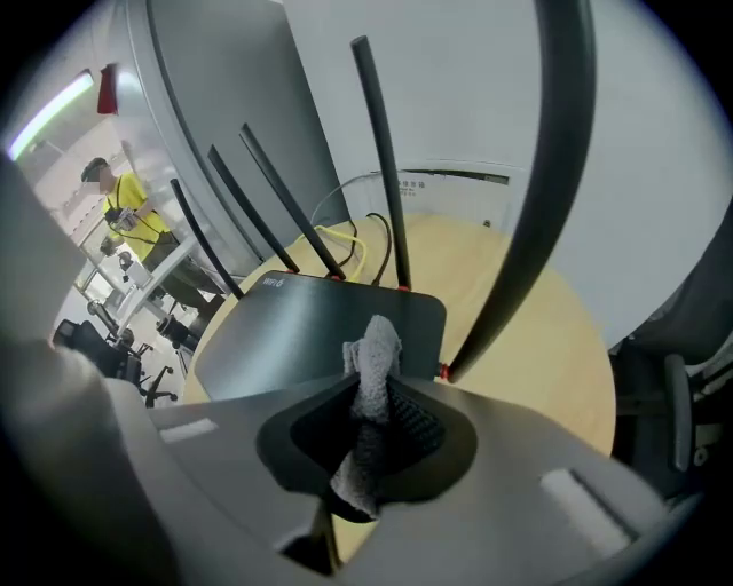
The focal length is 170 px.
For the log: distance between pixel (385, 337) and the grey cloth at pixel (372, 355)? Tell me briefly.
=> approx 1.6 cm
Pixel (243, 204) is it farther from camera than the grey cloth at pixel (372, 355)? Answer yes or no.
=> Yes.
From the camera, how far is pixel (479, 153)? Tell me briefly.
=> About 21.1 cm.
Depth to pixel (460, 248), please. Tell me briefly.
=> I'd say 24.3 cm.
